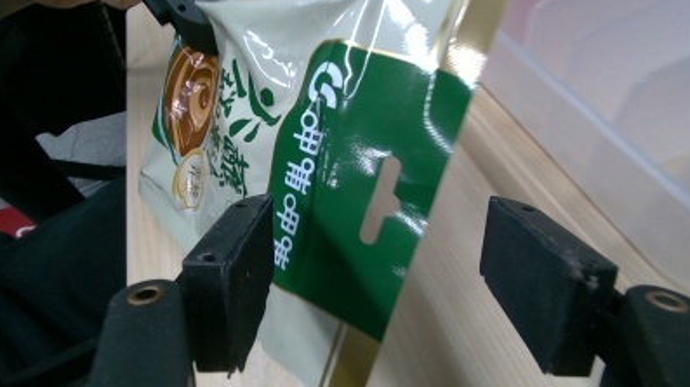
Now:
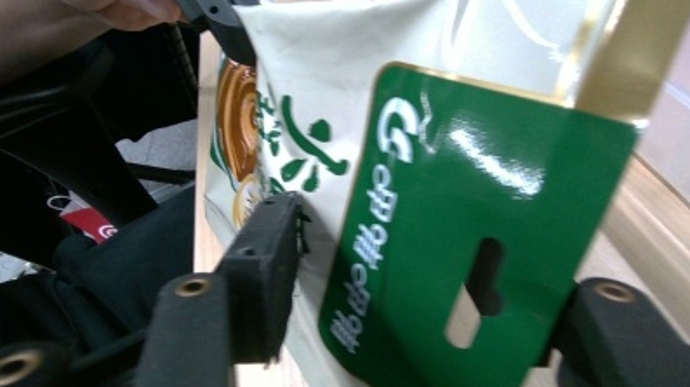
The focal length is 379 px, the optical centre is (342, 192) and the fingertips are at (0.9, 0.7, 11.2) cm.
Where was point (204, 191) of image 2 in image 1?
[139, 169]
